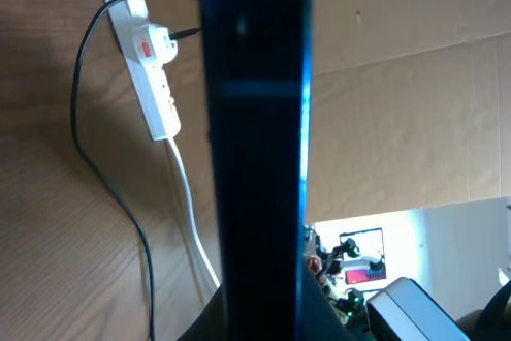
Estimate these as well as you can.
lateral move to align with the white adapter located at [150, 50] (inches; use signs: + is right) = -6.1
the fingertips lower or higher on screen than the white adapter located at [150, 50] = lower
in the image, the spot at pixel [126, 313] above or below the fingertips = below
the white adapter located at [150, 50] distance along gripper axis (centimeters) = 36.0
